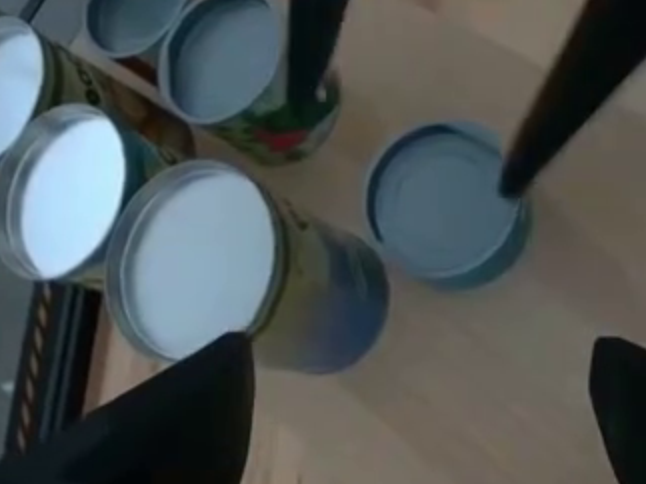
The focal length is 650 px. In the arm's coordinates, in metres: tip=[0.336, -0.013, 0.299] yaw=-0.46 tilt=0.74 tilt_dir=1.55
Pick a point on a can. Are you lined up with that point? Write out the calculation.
Can: pixel (449, 203)
Where the gripper would land if it went straight down: (554, 424)
Offset right in the picture ≈ -0.031 m
Offset up in the picture ≈ 0.084 m
Picture right, in the arm's axes = (cos(yaw), sin(yaw)) = (cos(-0.46), sin(-0.46)) = (0.896, -0.444)
Picture up, in the arm's axes = (-sin(yaw), cos(yaw)) = (0.444, 0.896)
Move = offset right × picture right + offset up × picture up = -0.031 × (0.896, -0.444) + 0.084 × (0.444, 0.896) = (0.010, 0.089) m
New position = tip + move = (0.336, -0.013) + (0.010, 0.089) = (0.346, 0.076) m
Distance to move = √(0.010² + 0.089²) = 0.090 m
Lined up (within 0.02 m)? 0.090 ≥ 0.02, so no
